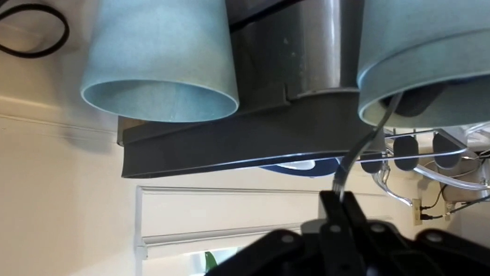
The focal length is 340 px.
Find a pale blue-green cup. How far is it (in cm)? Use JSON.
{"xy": [159, 75], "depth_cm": 16.4}
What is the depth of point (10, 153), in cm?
37.2
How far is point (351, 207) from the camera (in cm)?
14.7
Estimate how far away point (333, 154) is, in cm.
22.1
